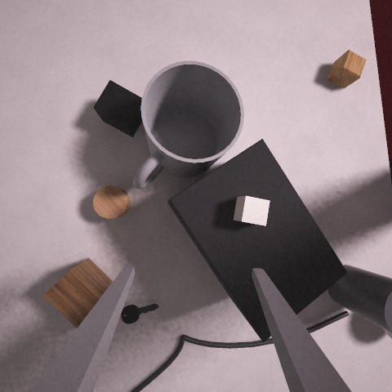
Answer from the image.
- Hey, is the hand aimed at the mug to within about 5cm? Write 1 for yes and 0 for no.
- 0
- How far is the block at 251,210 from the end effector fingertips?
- 6.4cm
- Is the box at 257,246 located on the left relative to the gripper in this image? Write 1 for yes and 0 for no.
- 0
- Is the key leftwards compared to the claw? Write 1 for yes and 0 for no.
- 1
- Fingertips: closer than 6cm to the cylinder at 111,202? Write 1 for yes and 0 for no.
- 0
